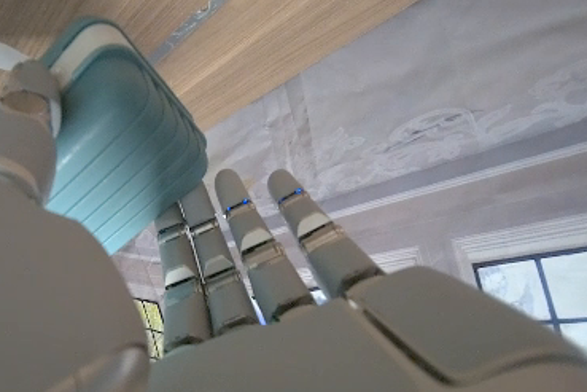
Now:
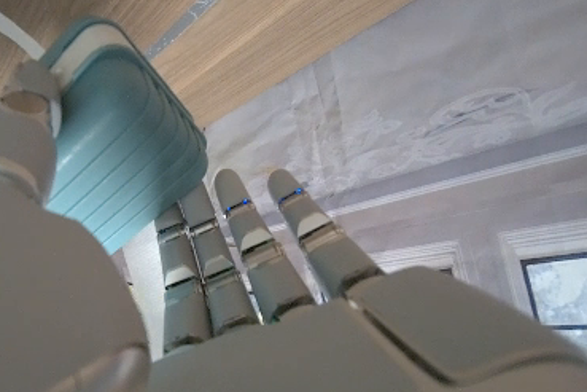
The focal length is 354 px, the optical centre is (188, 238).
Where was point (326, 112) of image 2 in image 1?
[298, 129]
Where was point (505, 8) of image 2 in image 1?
[450, 38]
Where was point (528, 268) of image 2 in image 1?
[479, 271]
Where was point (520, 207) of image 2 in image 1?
[470, 216]
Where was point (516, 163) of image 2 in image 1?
[465, 176]
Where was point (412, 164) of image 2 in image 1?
[376, 177]
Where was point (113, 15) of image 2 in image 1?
hidden
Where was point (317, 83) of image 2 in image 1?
[289, 102]
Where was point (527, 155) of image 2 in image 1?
[474, 169]
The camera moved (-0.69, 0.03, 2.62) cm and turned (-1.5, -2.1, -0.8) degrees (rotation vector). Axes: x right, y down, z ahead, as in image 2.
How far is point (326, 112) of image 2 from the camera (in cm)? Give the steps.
Match in image 1: (298, 129)
Lens distortion: small, but non-square pixels can throw off triangulation
Estimated depth ≈ 50.8 cm
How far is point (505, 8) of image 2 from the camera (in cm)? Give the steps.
Match in image 1: (450, 38)
Lens distortion: small, but non-square pixels can throw off triangulation
Estimated depth ≈ 37.4 cm
